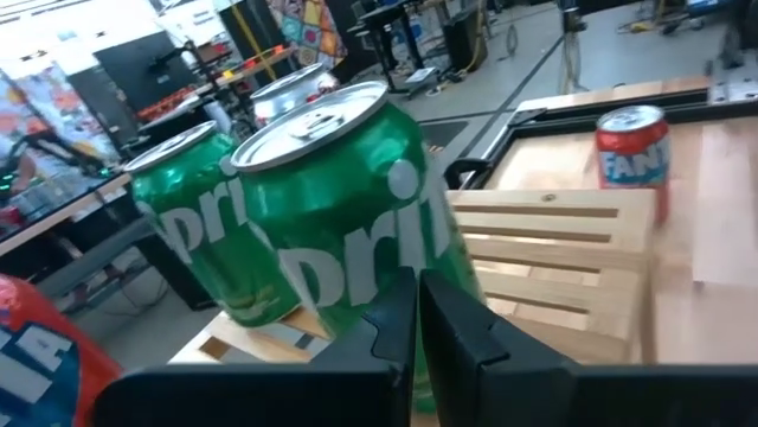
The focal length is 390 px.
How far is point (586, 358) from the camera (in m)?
0.152
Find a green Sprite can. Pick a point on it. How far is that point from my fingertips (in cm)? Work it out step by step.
Where the fingertips would meet: at (417, 284), depth ≈ 11.0 cm
Green Sprite can: at (348, 208), depth ≈ 10.3 cm
Forward = object depth − fingertip depth = 10.3 − 11.0 = -0.7 cm
Right of the fingertips ≈ -1.9 cm
Down from the fingertips ≈ -2.1 cm
Total distance = √(forward² + right² + down²) = √((-0.7)² + (-1.9)² + (-2.1)²) = 2.9 cm
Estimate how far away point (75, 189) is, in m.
2.256
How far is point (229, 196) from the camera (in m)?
0.203
